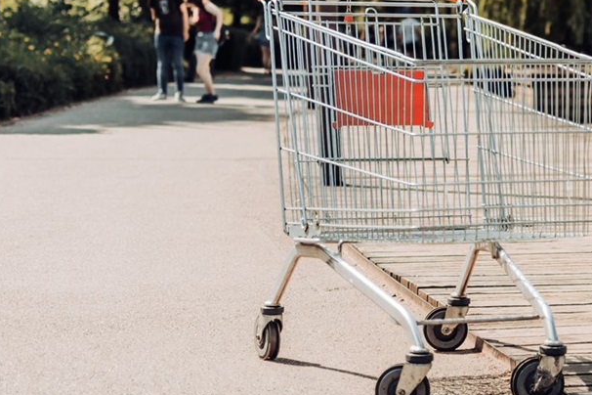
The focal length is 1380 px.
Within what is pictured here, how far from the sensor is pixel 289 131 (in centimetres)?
516

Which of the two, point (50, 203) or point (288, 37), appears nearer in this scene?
point (288, 37)

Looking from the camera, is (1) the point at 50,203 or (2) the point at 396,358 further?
(1) the point at 50,203

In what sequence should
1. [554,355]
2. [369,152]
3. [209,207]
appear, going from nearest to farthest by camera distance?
1. [554,355]
2. [369,152]
3. [209,207]

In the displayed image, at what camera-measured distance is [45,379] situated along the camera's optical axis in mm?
5174

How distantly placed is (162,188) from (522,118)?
20.8 ft

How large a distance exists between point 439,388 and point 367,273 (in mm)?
2339

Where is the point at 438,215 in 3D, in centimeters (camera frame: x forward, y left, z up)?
(491, -50, -6)

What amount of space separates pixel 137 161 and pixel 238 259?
524 centimetres

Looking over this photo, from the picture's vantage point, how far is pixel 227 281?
282 inches

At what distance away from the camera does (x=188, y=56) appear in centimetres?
3865

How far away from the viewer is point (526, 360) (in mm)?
4734

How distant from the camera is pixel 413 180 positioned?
17.2ft

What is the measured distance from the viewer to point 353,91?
195 inches

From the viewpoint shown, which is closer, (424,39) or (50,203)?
(424,39)

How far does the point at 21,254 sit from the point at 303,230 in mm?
3270

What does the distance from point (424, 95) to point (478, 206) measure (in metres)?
0.44

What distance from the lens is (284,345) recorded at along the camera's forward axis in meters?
5.69

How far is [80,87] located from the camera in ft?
74.5

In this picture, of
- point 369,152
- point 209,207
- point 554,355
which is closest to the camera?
point 554,355

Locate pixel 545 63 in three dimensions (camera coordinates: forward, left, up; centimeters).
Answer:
(466, -85, 46)

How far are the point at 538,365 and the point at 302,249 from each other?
3.46 ft

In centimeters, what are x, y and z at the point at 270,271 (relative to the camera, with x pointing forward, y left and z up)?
(745, 14, -39)
